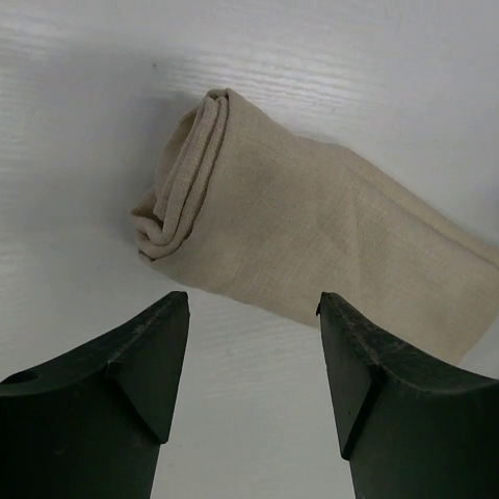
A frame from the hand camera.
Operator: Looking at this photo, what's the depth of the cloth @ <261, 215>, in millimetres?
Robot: 190
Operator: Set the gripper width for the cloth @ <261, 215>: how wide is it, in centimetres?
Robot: 9.7
